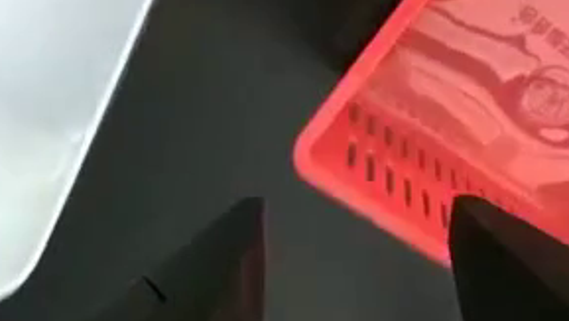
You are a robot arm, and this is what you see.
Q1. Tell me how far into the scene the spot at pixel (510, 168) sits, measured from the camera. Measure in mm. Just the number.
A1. 222

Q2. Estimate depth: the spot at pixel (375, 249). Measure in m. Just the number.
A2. 0.247

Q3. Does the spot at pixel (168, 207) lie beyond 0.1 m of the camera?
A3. yes

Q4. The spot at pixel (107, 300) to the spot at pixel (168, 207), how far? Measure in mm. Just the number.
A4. 54

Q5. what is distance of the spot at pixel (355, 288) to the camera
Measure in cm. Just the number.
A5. 25.6

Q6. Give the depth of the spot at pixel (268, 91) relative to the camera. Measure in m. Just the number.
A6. 0.220

